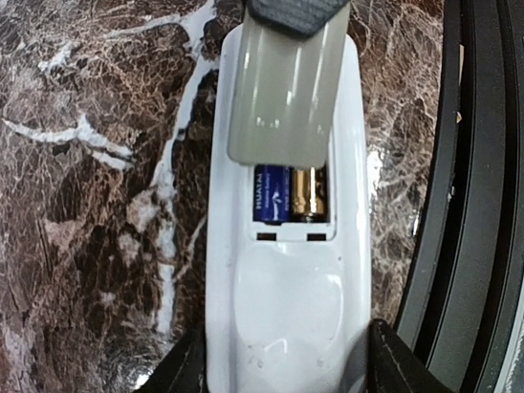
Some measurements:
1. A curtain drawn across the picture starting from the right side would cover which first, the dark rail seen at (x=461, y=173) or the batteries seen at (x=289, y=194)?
the dark rail
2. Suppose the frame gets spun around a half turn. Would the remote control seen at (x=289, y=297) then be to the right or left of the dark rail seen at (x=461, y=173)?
right
